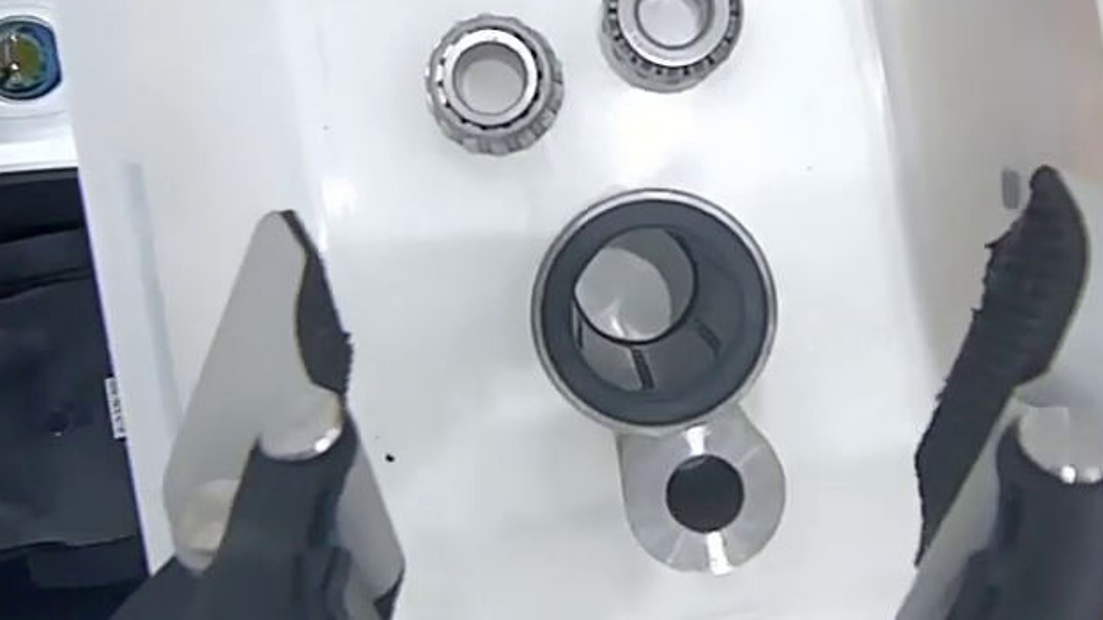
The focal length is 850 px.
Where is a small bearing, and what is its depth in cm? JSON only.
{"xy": [496, 78], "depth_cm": 23.8}
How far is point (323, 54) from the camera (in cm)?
24.0
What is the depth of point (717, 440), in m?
0.20
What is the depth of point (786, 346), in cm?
24.6
